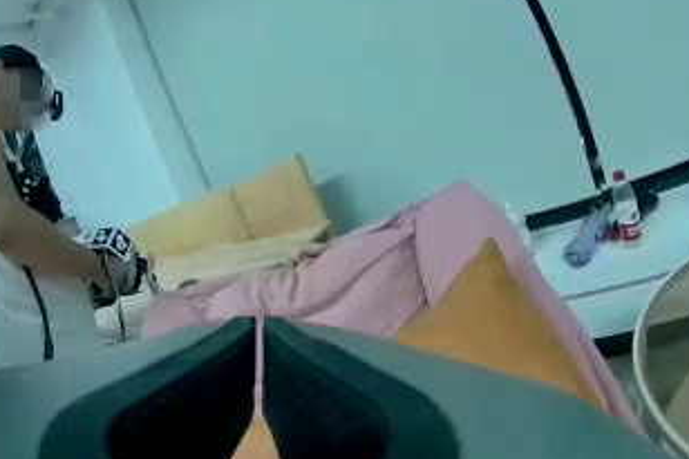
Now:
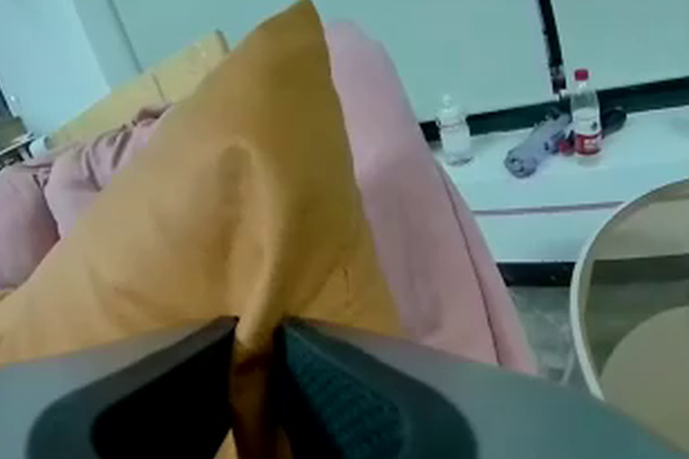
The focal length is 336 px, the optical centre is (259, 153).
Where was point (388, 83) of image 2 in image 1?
[513, 237]
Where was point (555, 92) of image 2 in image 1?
[597, 186]
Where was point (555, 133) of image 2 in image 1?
[602, 223]
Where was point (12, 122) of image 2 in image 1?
[65, 221]
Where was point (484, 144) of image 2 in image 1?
[542, 239]
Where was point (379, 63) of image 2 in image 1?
[503, 222]
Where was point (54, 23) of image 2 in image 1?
[123, 134]
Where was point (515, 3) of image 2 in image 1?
[557, 117]
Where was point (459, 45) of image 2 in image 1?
[512, 157]
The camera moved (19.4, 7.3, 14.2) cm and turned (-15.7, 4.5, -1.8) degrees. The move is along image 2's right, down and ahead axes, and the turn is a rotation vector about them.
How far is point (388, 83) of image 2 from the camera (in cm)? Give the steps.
Match in image 1: (513, 237)
Lens distortion: too large to triangulate
Depth ≈ 28.9 cm
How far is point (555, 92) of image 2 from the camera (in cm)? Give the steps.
Match in image 1: (597, 186)
Lens distortion: too large to triangulate
Depth ≈ 75.0 cm
